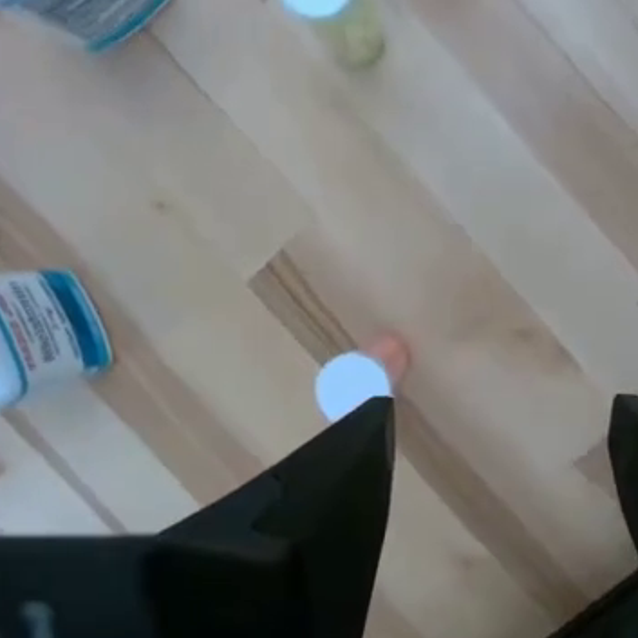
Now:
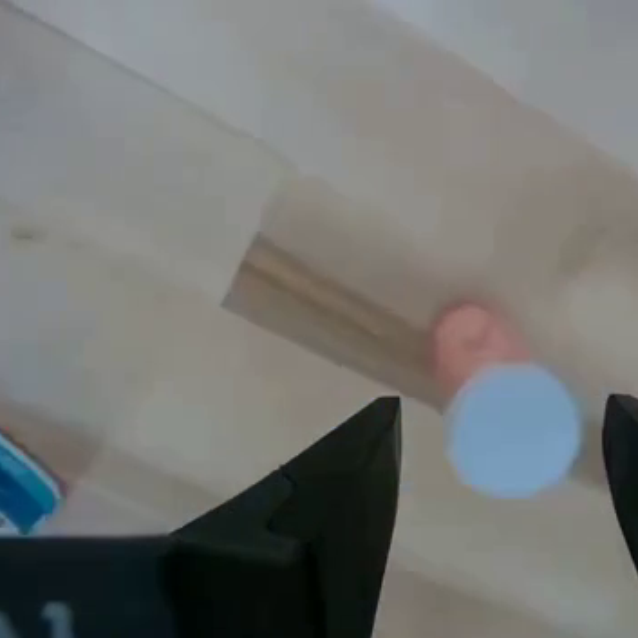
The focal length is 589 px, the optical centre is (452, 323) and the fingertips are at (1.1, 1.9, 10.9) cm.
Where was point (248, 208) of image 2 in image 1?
[280, 231]
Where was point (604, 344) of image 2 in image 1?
[470, 395]
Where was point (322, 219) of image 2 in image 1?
[321, 255]
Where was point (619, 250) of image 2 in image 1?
[492, 336]
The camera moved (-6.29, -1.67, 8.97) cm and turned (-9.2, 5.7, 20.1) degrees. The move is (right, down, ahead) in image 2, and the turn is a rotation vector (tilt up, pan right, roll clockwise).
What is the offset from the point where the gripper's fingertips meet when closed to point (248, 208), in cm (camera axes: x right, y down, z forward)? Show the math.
Match in image 1: (280, 231)
Lens distortion: small
Without the rotation = (280, 231) rotated by (9.2, -5.7, -20.1) degrees = (169, 208)
Disparity in x = 169 - 248 = -79 px
Pixels from centre = 169 - 452 = -283 px
Depth = (focal length · move right - pixels from centre · move ahead) / disparity = (589 · (-6.29) - (-283) · 8.97) / (-79) = (-3704.81 - (-2538.51)) / (-79) = -1166.3 / (-79) = 14.8 cm
Right of the camera = (x - centre x) · depth / focal length = (248 - 452) · 14.8 / 589 = -5.1 cm
Down from the camera = (y - centre y) · depth / focal length = (208 - 323) · 14.8 / 589 = -2.9 cm
From the fingertips = (right, down, depth) - fingertips = (-5.1, -2.9, 14.8) - (1.1, 1.9, 10.9) = (-6.2, -4.8, 3.9) cm
Between the fingers? no
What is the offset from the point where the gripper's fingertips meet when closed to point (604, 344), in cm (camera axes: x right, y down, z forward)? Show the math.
Match in image 1: (470, 395)
Lens distortion: small
Without the rotation = (470, 395) rotated by (9.2, -5.7, -20.1) degrees = (420, 302)
Disparity in x = 420 - 604 = -184 px
Pixels from centre = 420 - 452 = -32 px
Depth = (focal length · move right - pixels from centre · move ahead) / disparity = (589 · (-6.29) - (-32) · 8.97) / (-184) = (-3704.81 - (-287.04)) / (-184) = -3417.77 / (-184) = 18.6 cm
Right of the camera = (x - centre x) · depth / focal length = (604 - 452) · 18.6 / 589 = 4.8 cm
Down from the camera = (y - centre y) · depth / focal length = (344 - 323) · 18.6 / 589 = 0.7 cm
From the fingertips = (right, down, depth) - fingertips = (4.8, 0.7, 18.6) - (1.1, 1.9, 10.9) = (3.7, -1.2, 7.7) cm
Between the fingers? no
